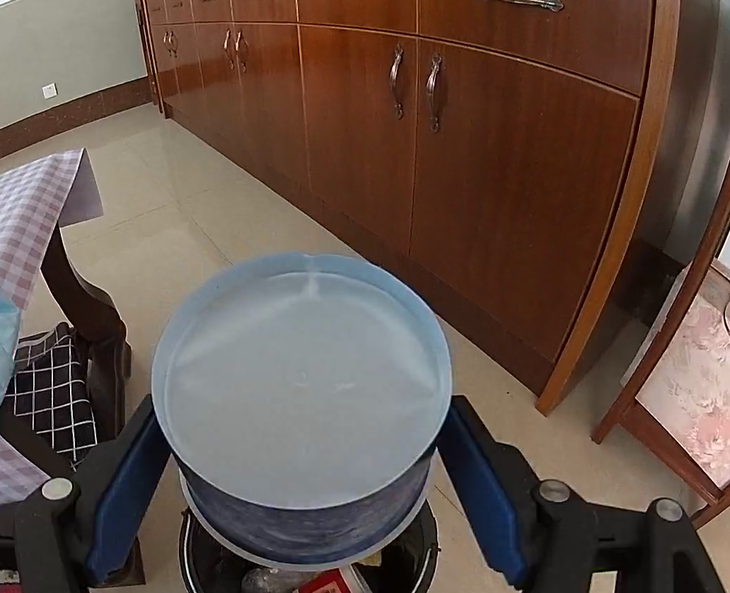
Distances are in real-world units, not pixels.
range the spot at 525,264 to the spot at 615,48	14.6 in
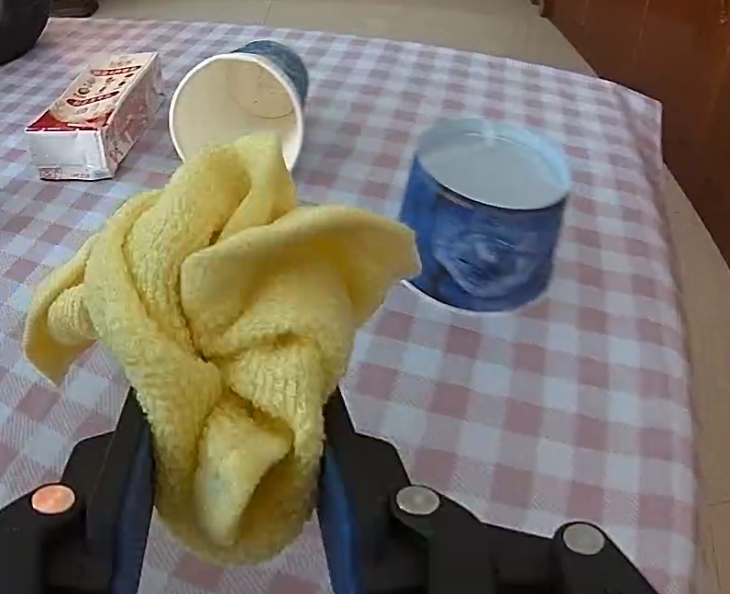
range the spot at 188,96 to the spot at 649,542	11.1 in
